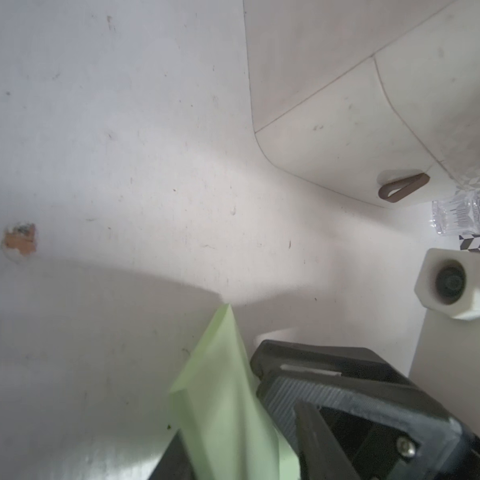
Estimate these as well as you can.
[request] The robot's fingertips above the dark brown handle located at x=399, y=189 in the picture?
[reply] no
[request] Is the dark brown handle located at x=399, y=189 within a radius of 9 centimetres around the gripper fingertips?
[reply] no
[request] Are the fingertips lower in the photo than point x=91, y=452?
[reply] no
